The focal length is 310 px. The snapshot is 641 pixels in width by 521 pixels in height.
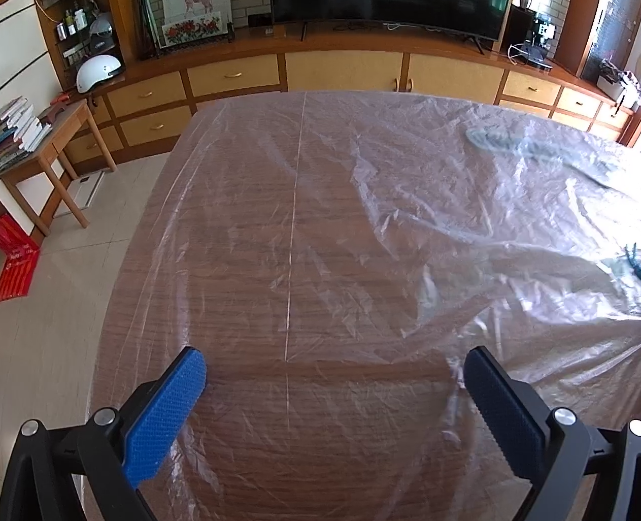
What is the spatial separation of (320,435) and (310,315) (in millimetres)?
48

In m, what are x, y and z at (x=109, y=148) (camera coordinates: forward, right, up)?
(1.404, -1.207, 0.644)

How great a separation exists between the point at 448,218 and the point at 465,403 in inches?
3.67

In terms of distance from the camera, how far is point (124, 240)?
3.809ft

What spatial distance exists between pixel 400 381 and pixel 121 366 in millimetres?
116

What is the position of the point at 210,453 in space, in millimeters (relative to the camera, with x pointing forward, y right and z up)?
(92, -40, -69)

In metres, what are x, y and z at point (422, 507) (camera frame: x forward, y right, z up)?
(0.079, 0.034, -0.085)

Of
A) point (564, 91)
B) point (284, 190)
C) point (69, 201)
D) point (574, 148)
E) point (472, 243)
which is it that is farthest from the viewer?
point (564, 91)

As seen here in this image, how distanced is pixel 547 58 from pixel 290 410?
264.8cm

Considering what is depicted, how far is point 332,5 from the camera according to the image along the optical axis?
3.771 feet

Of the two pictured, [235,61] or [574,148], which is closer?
[574,148]

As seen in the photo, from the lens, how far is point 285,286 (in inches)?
5.16

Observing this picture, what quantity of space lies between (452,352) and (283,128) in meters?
0.174

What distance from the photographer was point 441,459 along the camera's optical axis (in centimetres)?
8.8

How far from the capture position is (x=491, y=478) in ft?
0.267

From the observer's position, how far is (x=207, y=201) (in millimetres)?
162

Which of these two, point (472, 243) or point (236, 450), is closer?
point (236, 450)

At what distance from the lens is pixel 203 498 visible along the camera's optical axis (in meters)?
0.081

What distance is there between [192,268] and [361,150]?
0.121 m

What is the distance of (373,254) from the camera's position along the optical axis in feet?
0.458

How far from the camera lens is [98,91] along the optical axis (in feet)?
3.676

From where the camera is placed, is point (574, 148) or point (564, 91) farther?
point (564, 91)

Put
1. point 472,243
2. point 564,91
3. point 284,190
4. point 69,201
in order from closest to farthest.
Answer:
point 472,243 < point 284,190 < point 69,201 < point 564,91
